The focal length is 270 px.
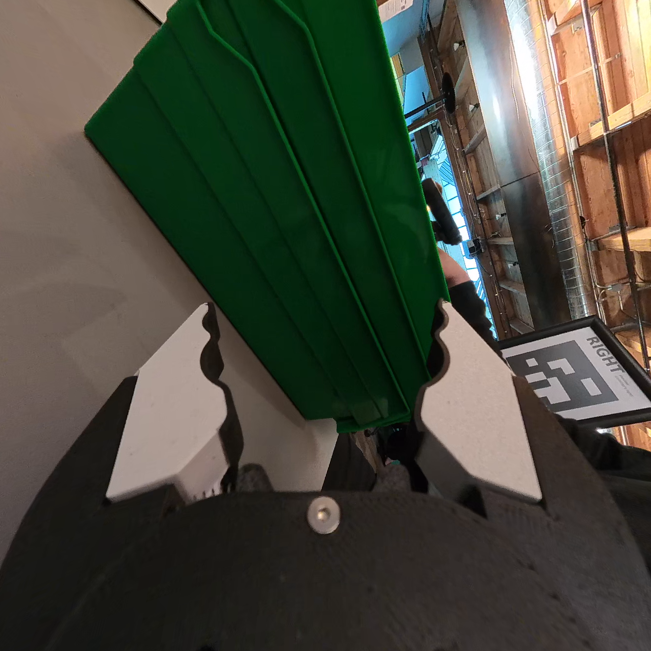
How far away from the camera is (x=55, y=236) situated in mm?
120

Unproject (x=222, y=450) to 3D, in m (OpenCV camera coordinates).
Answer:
(-0.026, 0.031, 0.069)

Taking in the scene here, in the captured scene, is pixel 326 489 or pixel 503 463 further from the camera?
pixel 326 489

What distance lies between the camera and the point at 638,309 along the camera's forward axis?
292.1 centimetres

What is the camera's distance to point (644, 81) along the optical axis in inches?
104.16

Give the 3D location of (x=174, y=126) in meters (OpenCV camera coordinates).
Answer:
(-0.075, -0.099, 0.136)

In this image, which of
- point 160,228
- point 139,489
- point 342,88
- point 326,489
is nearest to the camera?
point 139,489

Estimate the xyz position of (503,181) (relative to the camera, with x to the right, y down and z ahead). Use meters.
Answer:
(2.480, -2.002, 3.808)

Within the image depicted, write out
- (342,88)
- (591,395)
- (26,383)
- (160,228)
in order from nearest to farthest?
1. (26,383)
2. (342,88)
3. (160,228)
4. (591,395)

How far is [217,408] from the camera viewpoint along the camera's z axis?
74 millimetres

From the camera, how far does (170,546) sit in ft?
0.148

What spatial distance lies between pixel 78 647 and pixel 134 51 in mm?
320

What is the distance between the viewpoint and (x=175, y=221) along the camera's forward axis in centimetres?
16.9

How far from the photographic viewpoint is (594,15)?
9.534 feet

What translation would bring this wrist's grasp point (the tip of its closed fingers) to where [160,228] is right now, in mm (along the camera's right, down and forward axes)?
(-105, -46, 22)

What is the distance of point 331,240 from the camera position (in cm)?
15.5

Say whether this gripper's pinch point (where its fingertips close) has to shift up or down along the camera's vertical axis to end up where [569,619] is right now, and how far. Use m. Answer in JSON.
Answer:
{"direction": "down", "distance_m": 0.057}

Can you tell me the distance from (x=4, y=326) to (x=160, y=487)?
0.312ft

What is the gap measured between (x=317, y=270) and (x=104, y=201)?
121mm

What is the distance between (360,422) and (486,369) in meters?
0.180

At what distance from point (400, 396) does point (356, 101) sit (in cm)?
18.9

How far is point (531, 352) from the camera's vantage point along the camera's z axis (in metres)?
0.688

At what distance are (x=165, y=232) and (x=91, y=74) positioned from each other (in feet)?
0.324

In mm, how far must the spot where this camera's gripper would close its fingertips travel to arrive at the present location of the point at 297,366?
91

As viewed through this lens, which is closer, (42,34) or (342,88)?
(342,88)

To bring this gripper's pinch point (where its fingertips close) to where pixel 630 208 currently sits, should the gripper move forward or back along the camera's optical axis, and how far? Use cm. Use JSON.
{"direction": "forward", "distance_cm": 306.9}

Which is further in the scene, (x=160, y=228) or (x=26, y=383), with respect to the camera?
(x=160, y=228)
